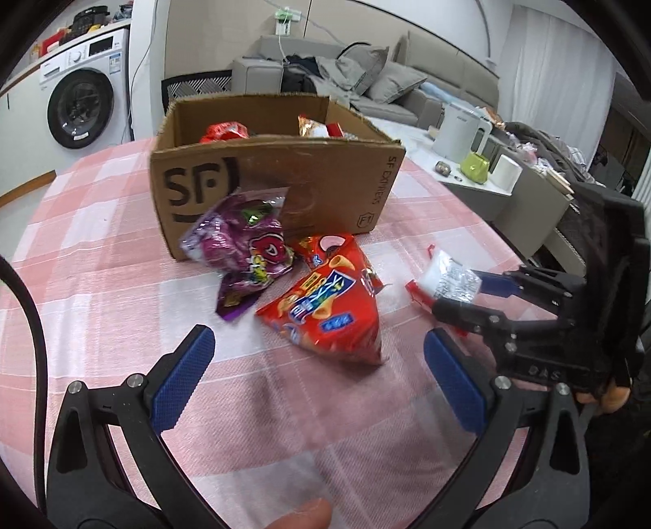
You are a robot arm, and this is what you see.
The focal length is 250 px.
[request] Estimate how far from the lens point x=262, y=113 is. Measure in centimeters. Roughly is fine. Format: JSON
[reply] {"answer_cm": 33}
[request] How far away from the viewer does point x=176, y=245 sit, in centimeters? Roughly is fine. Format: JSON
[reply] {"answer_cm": 21}
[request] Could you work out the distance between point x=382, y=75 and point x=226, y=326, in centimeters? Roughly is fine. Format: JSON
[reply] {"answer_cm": 243}
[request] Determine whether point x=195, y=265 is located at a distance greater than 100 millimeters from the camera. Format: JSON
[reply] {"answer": true}
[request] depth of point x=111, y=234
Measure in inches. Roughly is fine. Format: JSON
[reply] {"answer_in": 9}
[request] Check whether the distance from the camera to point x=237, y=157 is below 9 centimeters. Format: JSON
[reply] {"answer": false}
